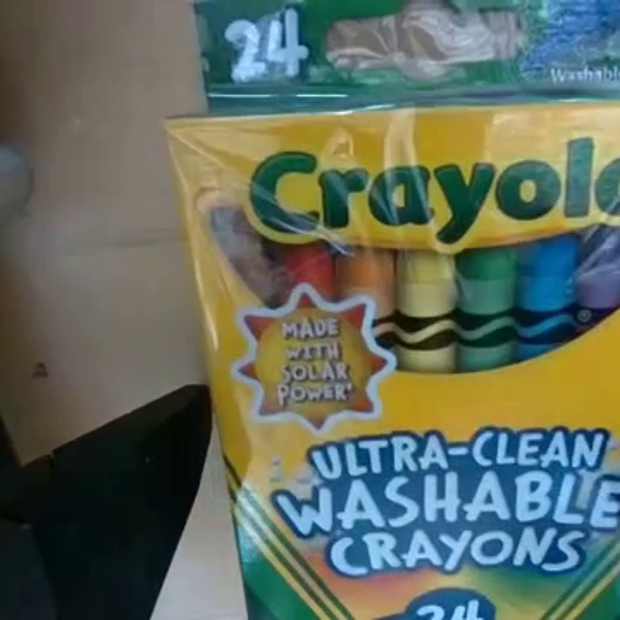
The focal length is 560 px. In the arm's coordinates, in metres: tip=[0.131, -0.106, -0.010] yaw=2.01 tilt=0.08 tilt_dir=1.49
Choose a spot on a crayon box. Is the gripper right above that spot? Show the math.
Crayon box: at (438, 345)
Spot straight below the gripper: (407, 413)
Gap right in the image: about -0.002 m
Gap up in the image: about 0.027 m
Image right, in the arm's axes = (cos(yaw), sin(yaw)) = (cos(2.01), sin(2.01)) = (-0.425, 0.905)
Image up, in the arm's axes = (-sin(yaw), cos(yaw)) = (-0.905, -0.425)
Move = gap right * image right + gap up * image up = -0.002 * (-0.425, 0.905) + 0.027 * (-0.905, -0.425) = (-0.024, -0.013) m
Target = tip + move = (0.131, -0.106) + (-0.024, -0.013) = (0.107, -0.119) m
Length of the move = sqrt((-0.024)^2 + (-0.013)^2) = 0.027 m
Lined up (within 0.02 m)? 0.027 >= 0.02, so no
